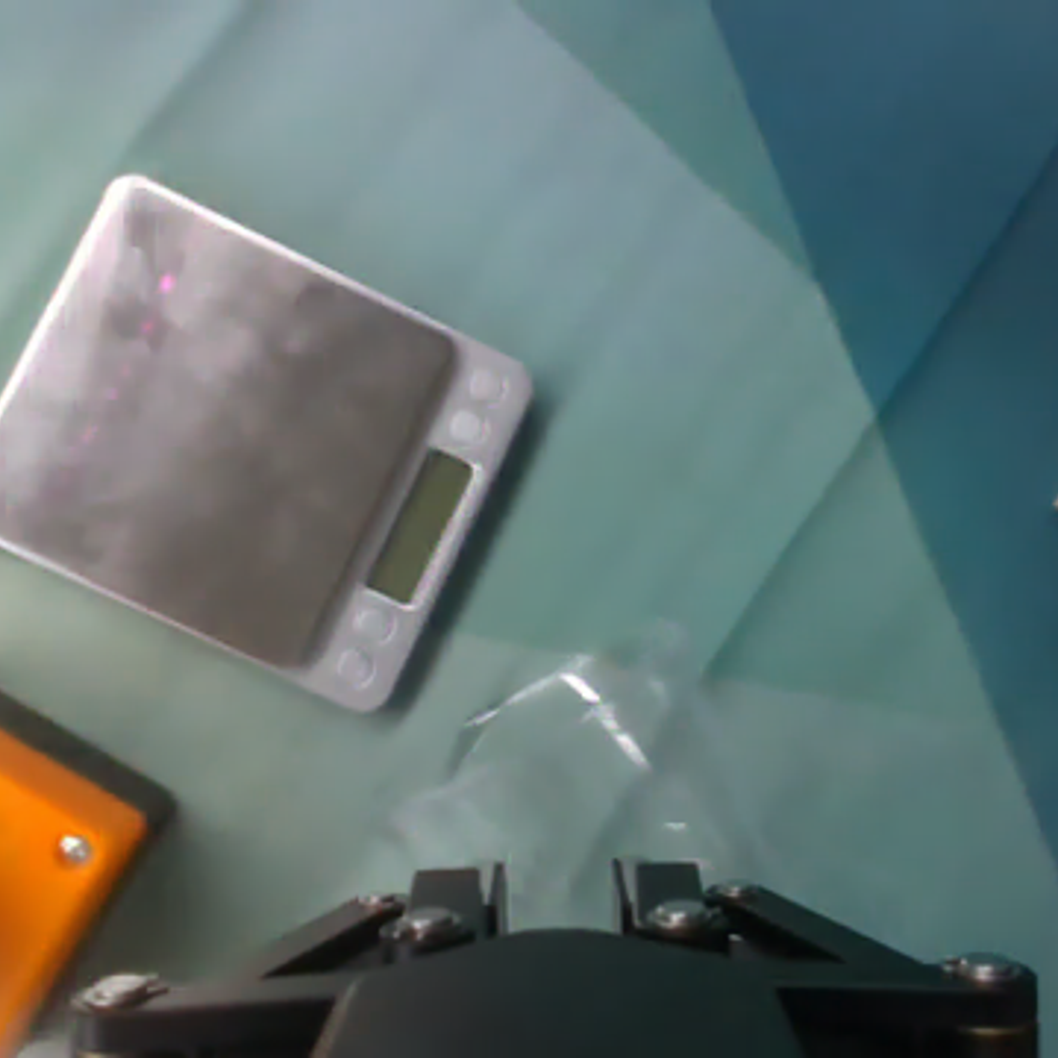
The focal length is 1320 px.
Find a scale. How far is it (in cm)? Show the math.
Location: (254, 427)
Edges: (29, 342), (457, 551)
Size in pixels = √((457 - 29)² + (551 - 342)²) = 476 px
Actual size ≈ 12.5 cm
Distance = focal length · actual size / size in pixels = 1320 · 12.5 / 476 = 34.7 cm
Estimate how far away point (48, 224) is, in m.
0.366
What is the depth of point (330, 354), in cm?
35.4
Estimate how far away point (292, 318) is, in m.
0.353
